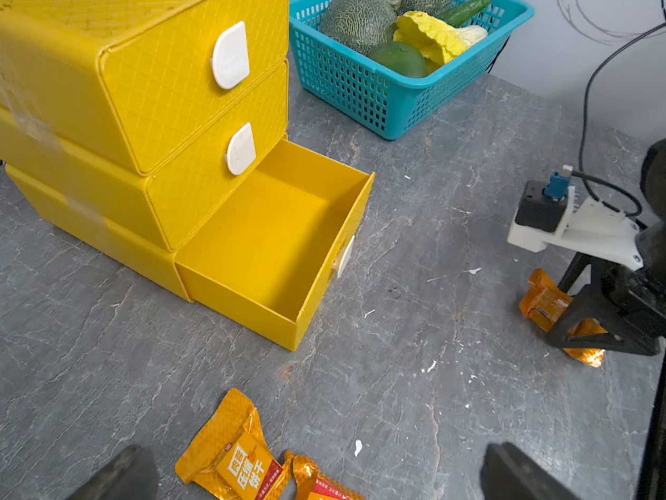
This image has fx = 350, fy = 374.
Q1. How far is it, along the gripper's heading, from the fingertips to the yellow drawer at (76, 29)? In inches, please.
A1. ~5.8 inches.

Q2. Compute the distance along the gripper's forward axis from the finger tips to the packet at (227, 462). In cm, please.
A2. ~10.5 centimeters.

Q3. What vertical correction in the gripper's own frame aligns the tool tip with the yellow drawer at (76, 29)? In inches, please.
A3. Up 4.1 inches.

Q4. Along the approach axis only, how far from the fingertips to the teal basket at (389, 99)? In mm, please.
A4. ~424 millimeters.

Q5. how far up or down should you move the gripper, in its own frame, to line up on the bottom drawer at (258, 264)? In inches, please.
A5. Down 3.4 inches.

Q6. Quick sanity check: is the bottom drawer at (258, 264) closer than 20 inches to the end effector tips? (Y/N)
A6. Y.

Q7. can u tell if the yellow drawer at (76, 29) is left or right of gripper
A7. Left.

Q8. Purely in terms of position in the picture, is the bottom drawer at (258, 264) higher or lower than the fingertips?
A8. Higher.

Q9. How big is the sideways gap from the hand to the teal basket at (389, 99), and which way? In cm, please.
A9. Right 9.2 centimeters.

